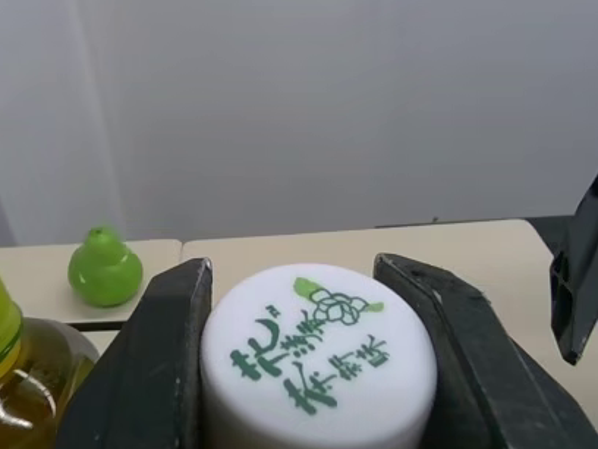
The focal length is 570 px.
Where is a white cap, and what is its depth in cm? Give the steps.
Location: (320, 361)
Opposite edges: (204, 395), (433, 395)
Size in the image = 433 - 204 = 229 px
True size ≈ 2.8 cm
Depth = focal length × true size / size in the image = 570 × 2.8 / 229 = 7.0 cm
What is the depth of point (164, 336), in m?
0.07
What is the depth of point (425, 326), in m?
0.08
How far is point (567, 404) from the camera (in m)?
0.06
